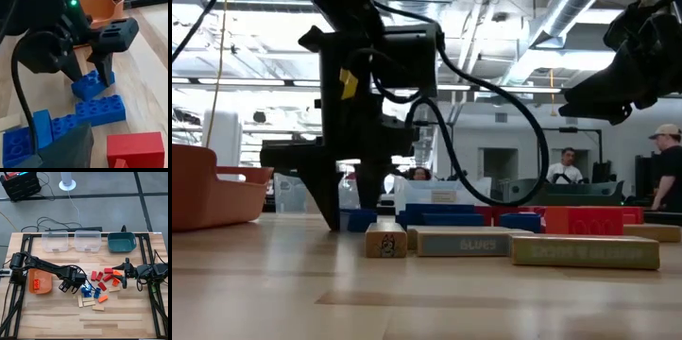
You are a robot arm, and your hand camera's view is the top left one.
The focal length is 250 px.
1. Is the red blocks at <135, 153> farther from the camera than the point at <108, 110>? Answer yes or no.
No
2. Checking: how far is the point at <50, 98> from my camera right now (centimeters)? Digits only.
40.4
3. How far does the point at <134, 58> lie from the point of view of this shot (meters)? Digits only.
0.461
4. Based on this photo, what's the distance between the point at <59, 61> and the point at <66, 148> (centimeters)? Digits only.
21.8
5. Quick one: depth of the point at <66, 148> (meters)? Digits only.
0.081
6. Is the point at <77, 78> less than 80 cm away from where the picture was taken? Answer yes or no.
Yes
